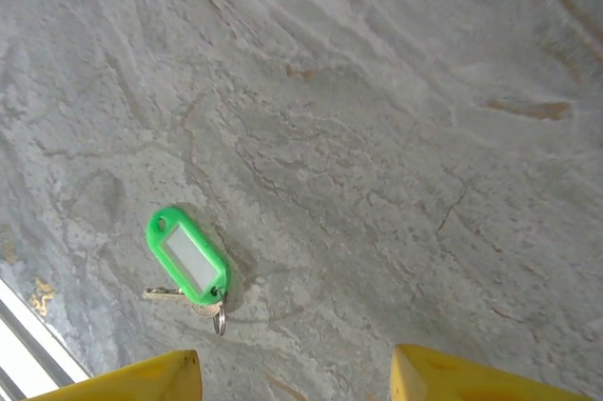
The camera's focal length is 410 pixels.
Estimate how far the green plastic tag at (187, 256) sits to the left or right of the gripper tips. Report lengths in centimeters. Answer in JSON. Use signs: + is right.
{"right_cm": -4.5}
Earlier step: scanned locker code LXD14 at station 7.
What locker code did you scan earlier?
The locker code I scanned was LXD14.
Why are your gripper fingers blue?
My gripper fingers aren't blue; they are yellow.
Is the thin silvery key at (163, 293) right of the gripper or left of it? Answer in JSON.
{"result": "left"}
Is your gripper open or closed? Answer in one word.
Open
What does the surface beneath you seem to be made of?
Stone or stone-look tile
